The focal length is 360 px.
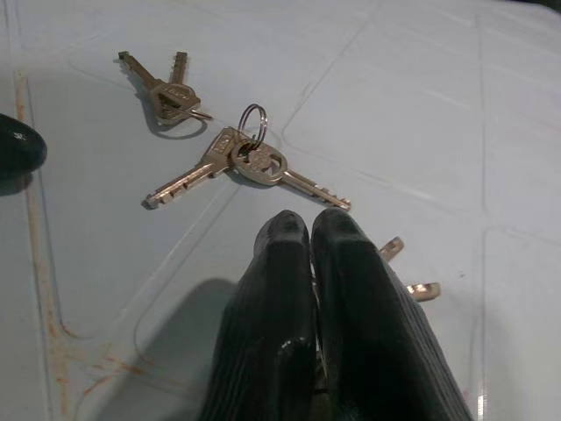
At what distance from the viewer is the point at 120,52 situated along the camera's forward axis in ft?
0.576

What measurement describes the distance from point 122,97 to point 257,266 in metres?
0.118

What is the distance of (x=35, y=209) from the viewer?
115 mm

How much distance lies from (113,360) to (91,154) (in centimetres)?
7.6

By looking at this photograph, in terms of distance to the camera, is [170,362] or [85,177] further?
[85,177]

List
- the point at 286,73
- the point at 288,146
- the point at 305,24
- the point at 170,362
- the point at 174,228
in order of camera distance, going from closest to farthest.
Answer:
the point at 170,362 < the point at 174,228 < the point at 288,146 < the point at 286,73 < the point at 305,24

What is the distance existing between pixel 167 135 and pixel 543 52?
0.406 metres

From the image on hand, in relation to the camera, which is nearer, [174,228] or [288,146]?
[174,228]

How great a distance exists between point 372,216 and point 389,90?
0.365ft

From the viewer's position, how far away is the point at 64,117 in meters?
0.141

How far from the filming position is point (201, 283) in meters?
0.111

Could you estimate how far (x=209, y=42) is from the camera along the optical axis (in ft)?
0.661

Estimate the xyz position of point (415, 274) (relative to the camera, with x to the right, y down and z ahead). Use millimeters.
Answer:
(51, 25, 133)

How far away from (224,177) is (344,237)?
73mm

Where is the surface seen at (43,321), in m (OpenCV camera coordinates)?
(-0.063, 0.030, 0.094)

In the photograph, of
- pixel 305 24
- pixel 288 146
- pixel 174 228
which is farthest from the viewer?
pixel 305 24

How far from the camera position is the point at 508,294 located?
5.47 inches

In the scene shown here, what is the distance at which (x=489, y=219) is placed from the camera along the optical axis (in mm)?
166

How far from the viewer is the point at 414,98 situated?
223mm

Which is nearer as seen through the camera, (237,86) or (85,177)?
(85,177)

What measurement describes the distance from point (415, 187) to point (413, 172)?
10 millimetres

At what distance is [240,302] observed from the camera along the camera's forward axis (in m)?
0.070

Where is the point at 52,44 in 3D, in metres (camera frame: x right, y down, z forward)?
(-0.108, -0.077, 0.168)
